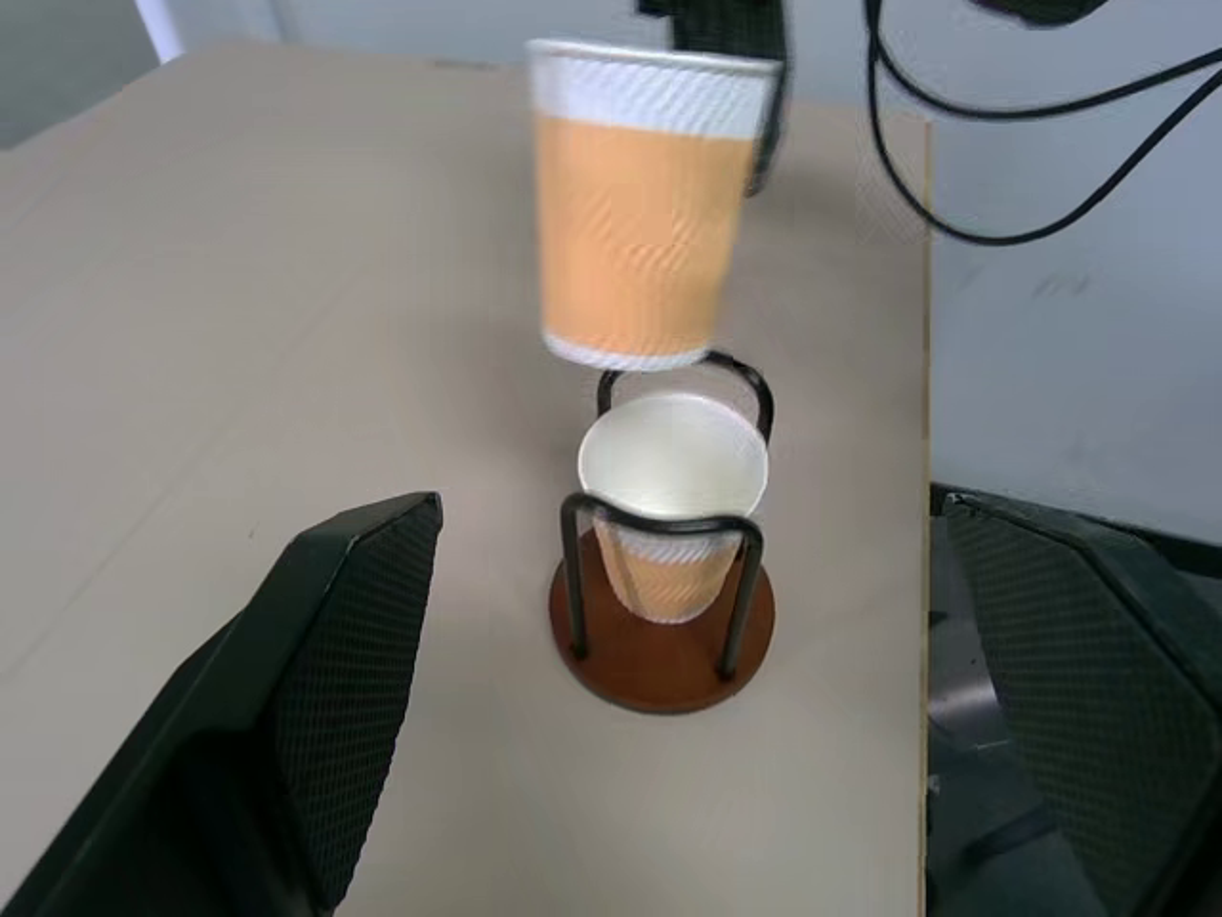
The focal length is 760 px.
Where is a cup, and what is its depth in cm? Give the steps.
Position in the image: (646, 134)
Endpoints: (626, 370), (655, 52)
Apparent size = √((655 − 626)² + (370 − 52)²) = 319 px
Actual size ≈ 9.9 cm
Distance from the camera = focal length × actual size ÷ apparent size = 760 × 9.9 ÷ 319 = 23.6 cm
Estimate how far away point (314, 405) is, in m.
0.447
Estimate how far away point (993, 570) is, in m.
0.093
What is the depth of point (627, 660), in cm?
32.6
